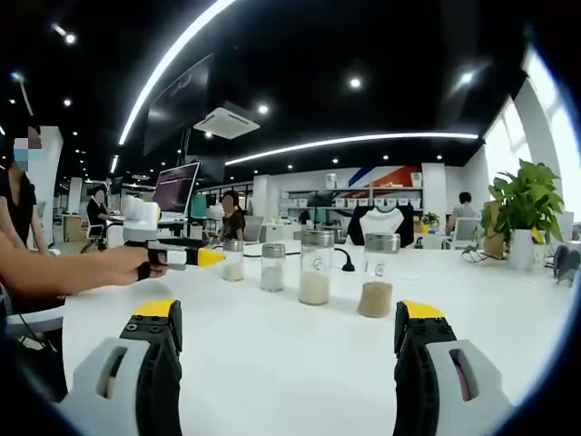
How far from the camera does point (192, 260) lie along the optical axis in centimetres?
26.3

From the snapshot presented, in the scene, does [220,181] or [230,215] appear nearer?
[220,181]

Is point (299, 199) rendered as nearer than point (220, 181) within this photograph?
No

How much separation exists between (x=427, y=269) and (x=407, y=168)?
500.9 centimetres

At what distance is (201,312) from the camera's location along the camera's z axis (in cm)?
23.5

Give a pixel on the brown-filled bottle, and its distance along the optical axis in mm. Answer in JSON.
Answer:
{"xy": [375, 275], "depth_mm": 240}

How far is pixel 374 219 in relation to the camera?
3.822ft

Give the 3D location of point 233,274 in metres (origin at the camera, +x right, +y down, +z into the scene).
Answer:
(-0.118, 0.121, 0.388)

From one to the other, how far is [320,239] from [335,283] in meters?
0.17

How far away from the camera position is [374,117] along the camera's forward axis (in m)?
3.13

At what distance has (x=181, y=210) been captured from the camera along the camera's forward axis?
26.99 inches

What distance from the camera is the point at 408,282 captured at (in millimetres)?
364

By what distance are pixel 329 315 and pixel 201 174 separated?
207.2cm

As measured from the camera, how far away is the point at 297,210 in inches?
229.90

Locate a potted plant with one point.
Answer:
(522, 205)

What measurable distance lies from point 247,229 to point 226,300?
2.37 meters

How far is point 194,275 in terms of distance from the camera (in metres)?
0.40

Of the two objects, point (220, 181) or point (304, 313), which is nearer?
point (304, 313)

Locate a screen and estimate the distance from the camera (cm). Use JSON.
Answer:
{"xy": [178, 191], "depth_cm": 72.7}

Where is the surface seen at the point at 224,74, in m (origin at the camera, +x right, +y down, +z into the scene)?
(-0.936, -2.099, 2.117)
